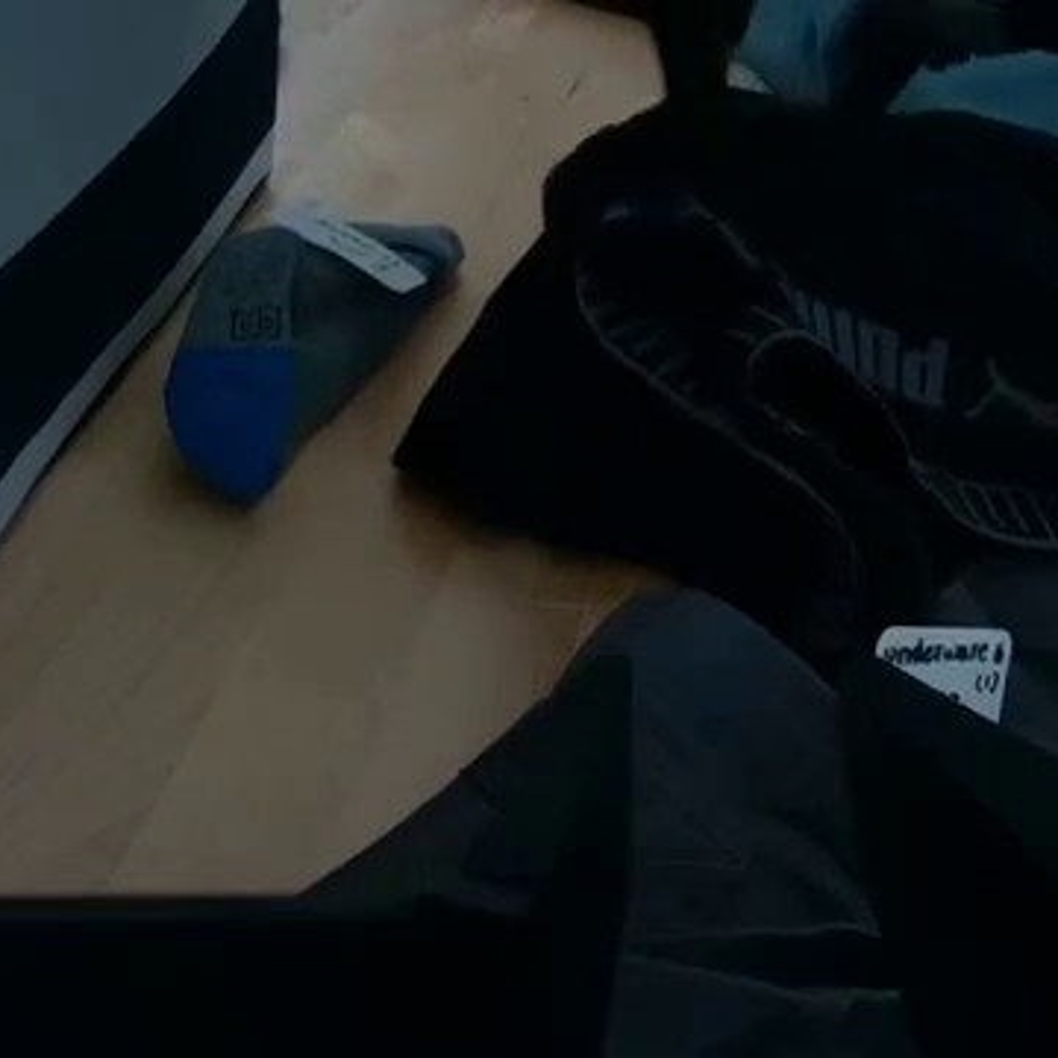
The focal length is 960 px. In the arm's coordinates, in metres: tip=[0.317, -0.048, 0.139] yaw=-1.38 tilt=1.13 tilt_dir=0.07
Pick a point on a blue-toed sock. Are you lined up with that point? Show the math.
Blue-toed sock: at (283, 336)
Where the gripper would land if it went straight down: below the image
Error right in the image ≈ -0.102 m
Error up in the image ≈ 0.179 m
Image right, in the arm's axes = (cos(yaw), sin(yaw)) = (cos(-1.38), sin(-1.38)) = (0.190, -0.982)
Image up, in the arm's axes = (-sin(yaw), cos(yaw)) = (0.982, 0.190)
Move = error right * image right + error up * image up = -0.102 * (0.190, -0.982) + 0.179 * (0.982, 0.190) = (0.156, 0.134) m
Goal = tip + move = (0.317, -0.048) + (0.156, 0.134) = (0.473, 0.086) m
Distance to move = sqrt(0.156^2 + 0.134^2) = 0.206 m
Lined up (within 0.02 m)? 0.206 >= 0.02, so no
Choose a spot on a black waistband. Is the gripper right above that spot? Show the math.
Black waistband: at (997, 398)
Where the gripper would land if it went straight down: below the image
Error right in the image ≈ 0.117 m
Error up in the image ≈ 0.179 m
Image right, in the arm's axes = (cos(yaw), sin(yaw)) = (cos(-1.38), sin(-1.38)) = (0.190, -0.982)
Image up, in the arm's axes = (-sin(yaw), cos(yaw)) = (0.982, 0.190)
Move = error right * image right + error up * image up = 0.117 * (0.190, -0.982) + 0.179 * (0.982, 0.190) = (0.198, -0.081) m
Goal = tip + move = (0.317, -0.048) + (0.198, -0.081) = (0.515, -0.129) m
Distance to move = sqrt(0.198^2 + (-0.081)^2) = 0.214 m
Lined up (within 0.02 m)? 0.214 >= 0.02, so no
